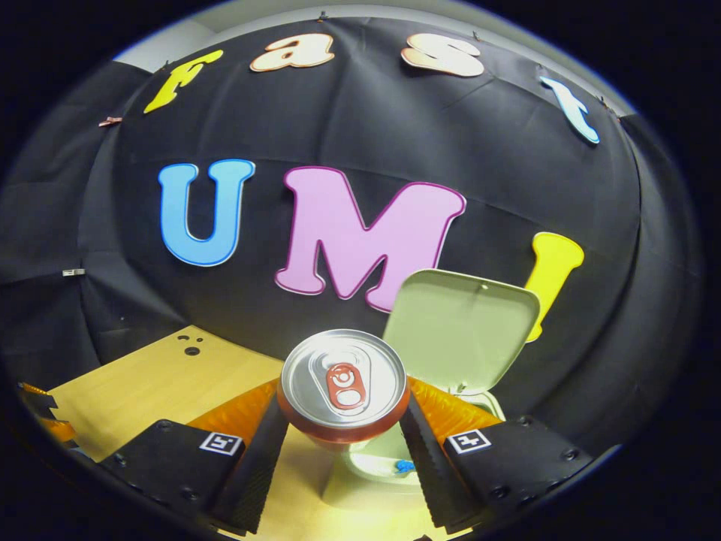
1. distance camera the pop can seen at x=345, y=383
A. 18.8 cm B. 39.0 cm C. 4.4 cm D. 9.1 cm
D. 9.1 cm
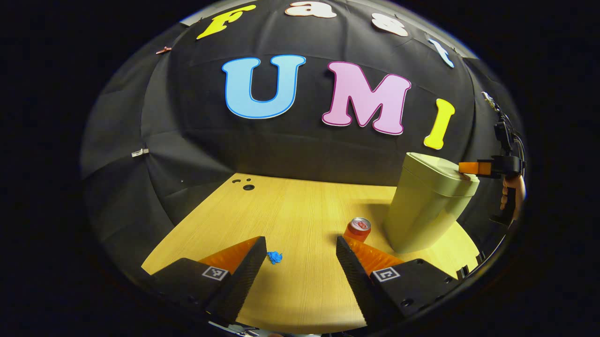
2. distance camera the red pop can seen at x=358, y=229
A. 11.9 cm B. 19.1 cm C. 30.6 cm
C. 30.6 cm
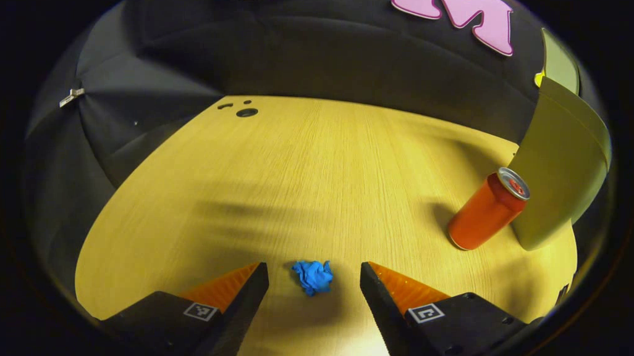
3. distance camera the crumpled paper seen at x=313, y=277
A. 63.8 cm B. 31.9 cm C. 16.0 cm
C. 16.0 cm
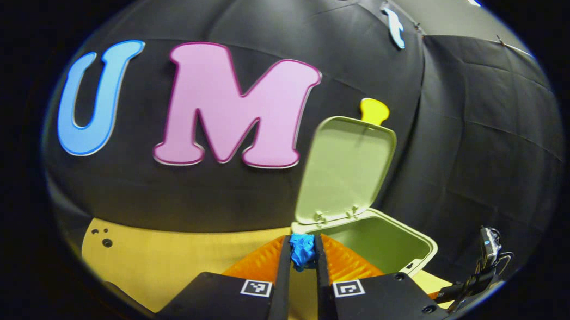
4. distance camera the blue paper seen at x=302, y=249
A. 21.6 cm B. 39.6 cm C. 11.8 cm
C. 11.8 cm
